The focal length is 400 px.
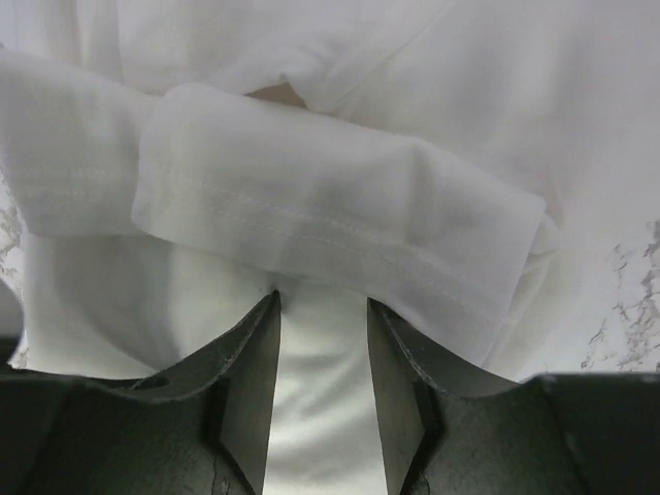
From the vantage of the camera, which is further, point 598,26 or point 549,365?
point 549,365

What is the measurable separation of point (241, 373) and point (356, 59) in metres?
0.096

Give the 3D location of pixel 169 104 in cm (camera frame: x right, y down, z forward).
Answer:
(-4.7, -4.3, 11.9)

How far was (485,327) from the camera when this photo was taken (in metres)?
0.129

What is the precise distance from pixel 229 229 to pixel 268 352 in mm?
39

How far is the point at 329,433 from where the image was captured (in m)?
0.175

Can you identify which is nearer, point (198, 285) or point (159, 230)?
point (159, 230)

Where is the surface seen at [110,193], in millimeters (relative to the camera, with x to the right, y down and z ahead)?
(-69, -18, 128)

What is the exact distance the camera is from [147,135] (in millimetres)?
119

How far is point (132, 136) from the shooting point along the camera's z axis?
124 millimetres

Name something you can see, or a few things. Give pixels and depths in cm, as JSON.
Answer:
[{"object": "folded sleeve hem", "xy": [340, 206], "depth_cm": 12.2}]

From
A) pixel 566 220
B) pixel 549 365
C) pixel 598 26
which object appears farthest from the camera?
pixel 549 365

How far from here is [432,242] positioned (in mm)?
124

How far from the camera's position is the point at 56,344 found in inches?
6.83

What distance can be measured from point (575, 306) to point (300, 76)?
0.122 metres

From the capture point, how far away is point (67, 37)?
139 mm

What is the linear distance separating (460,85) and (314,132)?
4.7 centimetres

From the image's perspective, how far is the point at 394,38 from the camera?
0.120m
